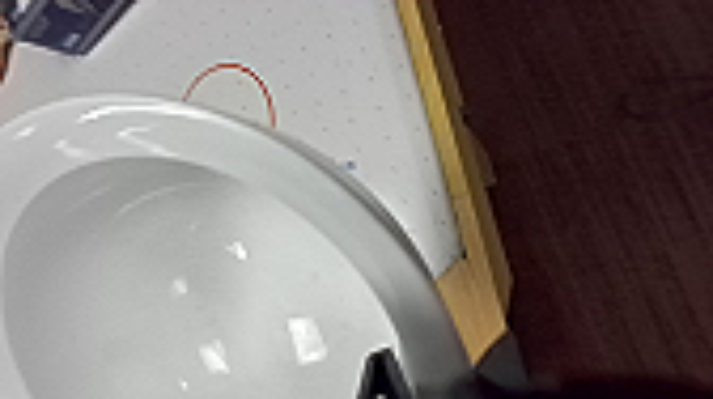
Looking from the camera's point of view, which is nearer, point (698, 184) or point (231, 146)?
point (231, 146)

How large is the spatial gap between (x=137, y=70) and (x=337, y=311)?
0.404 metres

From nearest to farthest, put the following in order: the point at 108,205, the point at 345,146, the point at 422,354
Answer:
1. the point at 422,354
2. the point at 108,205
3. the point at 345,146

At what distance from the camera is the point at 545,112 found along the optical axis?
2.991 ft

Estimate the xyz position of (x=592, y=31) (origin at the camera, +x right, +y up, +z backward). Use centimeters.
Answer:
(53.5, 38.0, -86.7)

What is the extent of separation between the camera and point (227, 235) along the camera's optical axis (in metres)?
0.158

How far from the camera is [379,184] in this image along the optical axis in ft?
1.003

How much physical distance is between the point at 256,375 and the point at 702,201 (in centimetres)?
98.0

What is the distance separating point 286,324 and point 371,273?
6.5 cm

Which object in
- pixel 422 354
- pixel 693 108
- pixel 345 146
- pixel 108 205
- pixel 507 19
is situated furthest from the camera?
pixel 507 19

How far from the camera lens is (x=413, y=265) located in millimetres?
110

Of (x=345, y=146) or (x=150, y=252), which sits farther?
(x=345, y=146)

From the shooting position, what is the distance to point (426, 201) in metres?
0.290

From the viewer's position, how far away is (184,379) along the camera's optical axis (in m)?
0.169

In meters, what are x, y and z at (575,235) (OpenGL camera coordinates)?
(0.519, -0.086, -0.907)

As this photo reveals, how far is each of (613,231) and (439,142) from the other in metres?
0.802

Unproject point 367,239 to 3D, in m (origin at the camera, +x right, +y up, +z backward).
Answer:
(0.003, -0.011, -0.108)

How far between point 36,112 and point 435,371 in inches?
5.48

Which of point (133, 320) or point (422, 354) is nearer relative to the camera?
point (422, 354)

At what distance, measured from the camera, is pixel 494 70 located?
0.977m

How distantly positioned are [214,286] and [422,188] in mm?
174

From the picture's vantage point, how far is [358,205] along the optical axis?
109mm

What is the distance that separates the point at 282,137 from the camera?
0.111 metres
